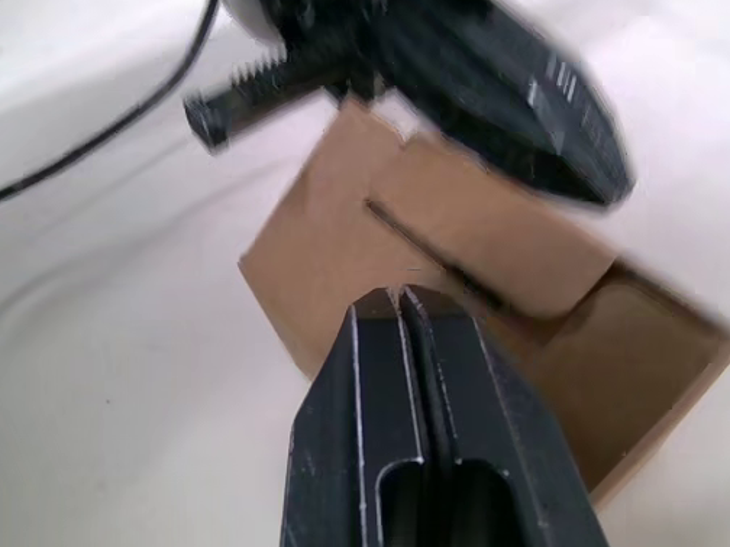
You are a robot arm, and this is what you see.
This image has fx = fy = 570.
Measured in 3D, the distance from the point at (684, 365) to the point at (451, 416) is 0.05 meters.
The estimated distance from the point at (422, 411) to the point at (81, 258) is 0.22 meters.
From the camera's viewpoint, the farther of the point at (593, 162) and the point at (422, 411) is the point at (593, 162).
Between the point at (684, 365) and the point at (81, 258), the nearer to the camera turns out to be the point at (684, 365).
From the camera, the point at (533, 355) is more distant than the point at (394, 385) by 0.04 meters.
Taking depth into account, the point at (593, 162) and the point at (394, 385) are 0.07 meters apart.
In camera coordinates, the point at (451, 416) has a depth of 0.06 meters.
